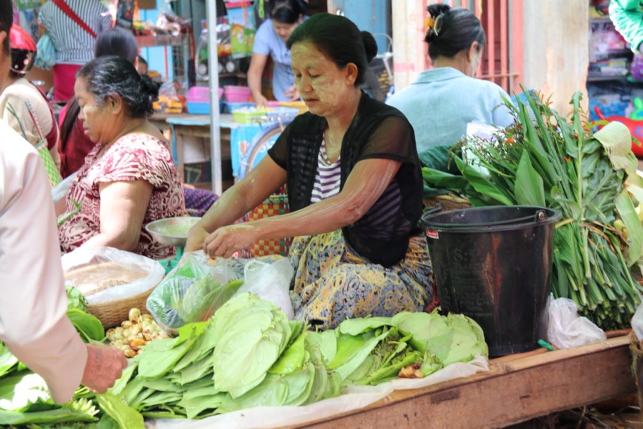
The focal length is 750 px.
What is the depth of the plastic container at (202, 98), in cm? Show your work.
Opposite edges: (185, 100), (223, 100)
Real size: about 38.6 cm
Size in the image = 223 - 185 = 38 px
Depth = focal length * real size / size in the image = 750 * 38.6 / 38 = 761.8 cm
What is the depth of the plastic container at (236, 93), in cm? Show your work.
Opposite edges: (223, 94), (251, 94)
Real size: about 27.1 cm
Size in the image = 251 - 223 = 28 px
Depth = focal length * real size / size in the image = 750 * 27.1 / 28 = 725.9 cm
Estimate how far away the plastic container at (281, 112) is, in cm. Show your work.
Opposite edges: (267, 110), (298, 112)
Real size: about 26.1 cm
Size in the image = sqrt((298 - 267)^2 + (112 - 110)^2) = 31 px
Depth = focal length * real size / size in the image = 750 * 26.1 / 31 = 631.5 cm
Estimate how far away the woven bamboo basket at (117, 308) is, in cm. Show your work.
Opposite edges: (87, 306), (153, 290)
Real size: about 26.0 cm
Size in the image = sqrt((153 - 87)^2 + (306 - 290)^2) = 68 px
Depth = focal length * real size / size in the image = 750 * 26.0 / 68 = 286.8 cm
